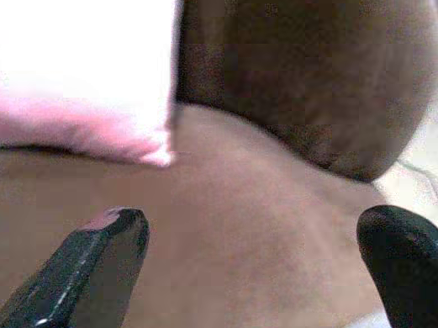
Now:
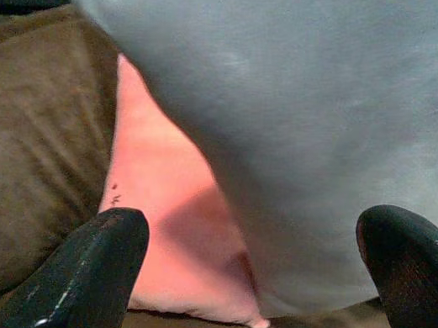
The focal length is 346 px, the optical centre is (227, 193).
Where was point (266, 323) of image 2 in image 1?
[171, 158]
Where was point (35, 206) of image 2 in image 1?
out of view
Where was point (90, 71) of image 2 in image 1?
out of view
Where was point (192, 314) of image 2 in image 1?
[77, 140]
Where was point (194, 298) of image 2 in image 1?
[74, 113]
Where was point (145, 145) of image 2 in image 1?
out of view
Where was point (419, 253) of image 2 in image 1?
on the gripper
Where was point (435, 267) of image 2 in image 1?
on the gripper
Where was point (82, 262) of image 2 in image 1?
on the gripper
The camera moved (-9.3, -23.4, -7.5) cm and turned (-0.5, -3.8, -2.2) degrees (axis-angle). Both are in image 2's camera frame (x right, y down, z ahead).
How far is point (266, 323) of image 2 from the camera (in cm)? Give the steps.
In image 1: (171, 158)
Lens distortion: small
Without the rotation = (171, 158) rotated by (0.5, 3.8, 2.2) degrees = (196, 154)
Parallax in y = 154 - 323 = -169 px
Pixels from centre = 154 - 193 = -39 px
Depth = (focal length × move down - pixels from centre × move ahead) / parallax = (346 × (-23.4) - (-39) × (-7.5)) / (-169) = (-8096.4 - 292.5) / (-169) = -8388.9 / (-169) = 49.6 cm
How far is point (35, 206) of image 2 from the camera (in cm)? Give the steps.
In image 1: out of view, so can't triangulate
Depth by eye ≈ 51.9 cm
